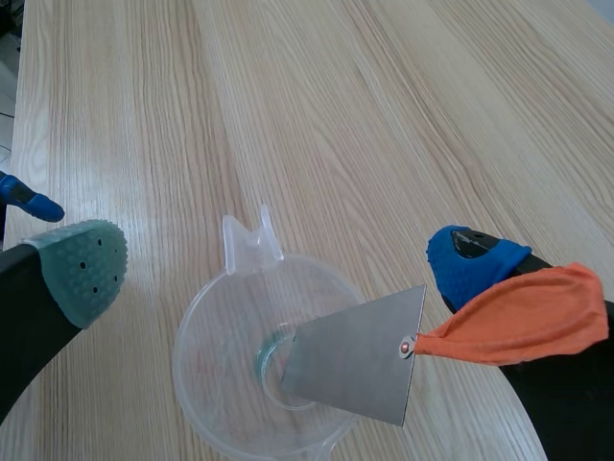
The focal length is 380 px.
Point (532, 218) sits 286 millimeters from the camera.
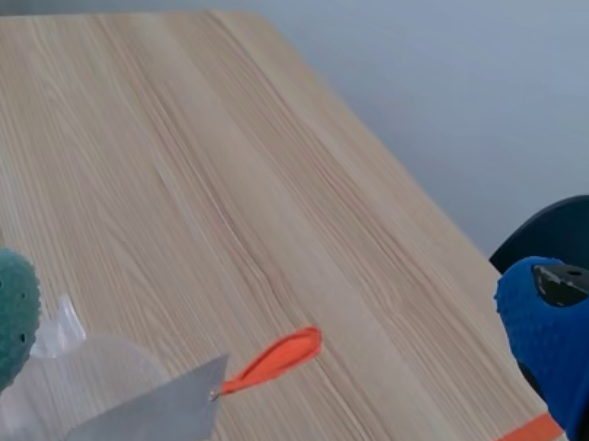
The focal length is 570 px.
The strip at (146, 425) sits 284 millimeters from the camera.
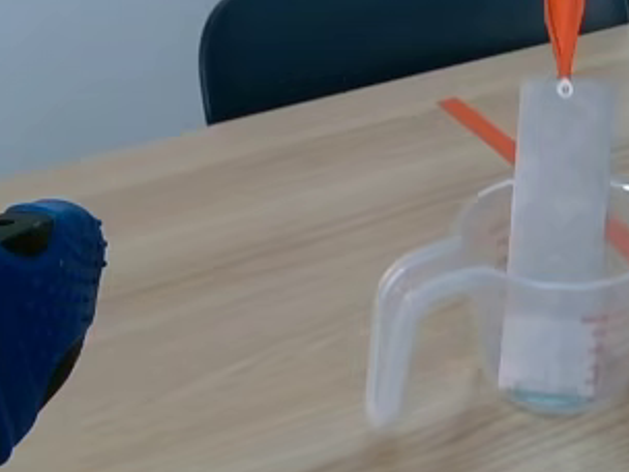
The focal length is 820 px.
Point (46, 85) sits 1285 millimeters from the camera.
